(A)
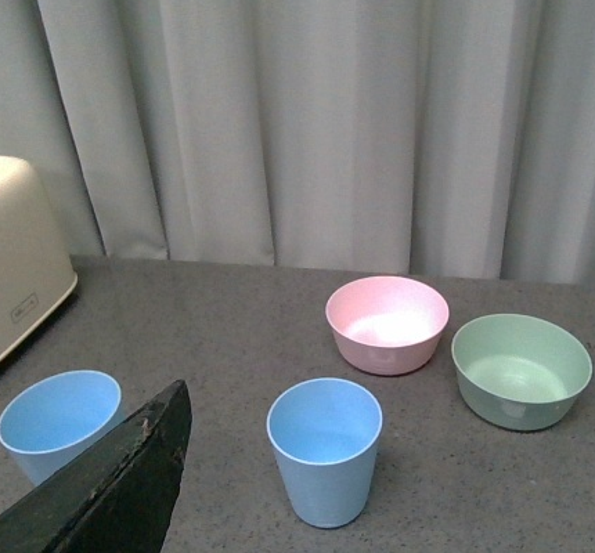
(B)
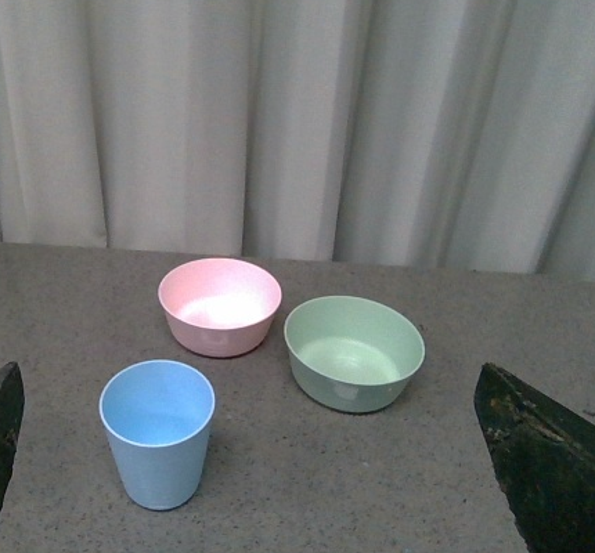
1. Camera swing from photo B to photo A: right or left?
left
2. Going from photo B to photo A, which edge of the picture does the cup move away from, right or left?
left
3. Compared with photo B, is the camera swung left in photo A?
yes
